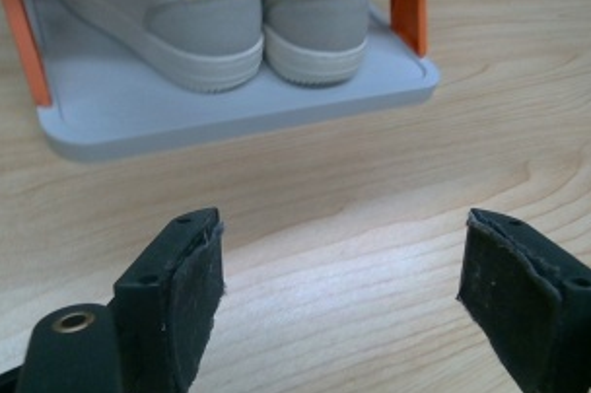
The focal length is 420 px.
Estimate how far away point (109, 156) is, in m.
0.202
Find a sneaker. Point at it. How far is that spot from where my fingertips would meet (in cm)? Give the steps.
Where the fingertips would meet: pixel (339, 242), depth ~ 11.4 cm
Sneaker: pixel (315, 10), depth ~ 21.7 cm
Ahead = object depth - fingertip depth = 21.7 - 11.4 = 10.3 cm
Right of the fingertips ~ -0.3 cm
Down from the fingertips ~ -11.3 cm
Distance = sqrt(ahead**2 + right**2 + down**2) = sqrt(10.3**2 + (-0.3)**2 + (-11.3)**2) = 15.3 cm
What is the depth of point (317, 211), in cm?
20.9
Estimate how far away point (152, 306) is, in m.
0.061
